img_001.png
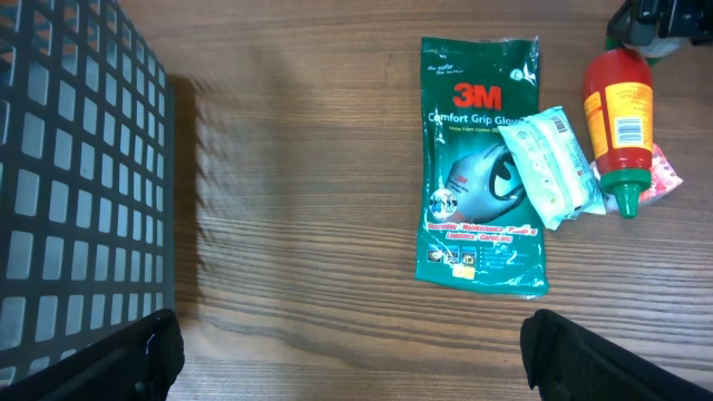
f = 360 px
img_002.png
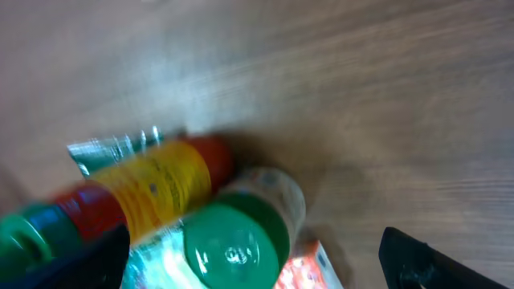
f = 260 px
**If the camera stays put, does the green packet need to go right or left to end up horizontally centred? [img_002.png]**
Right

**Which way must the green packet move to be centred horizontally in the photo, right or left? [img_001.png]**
Left

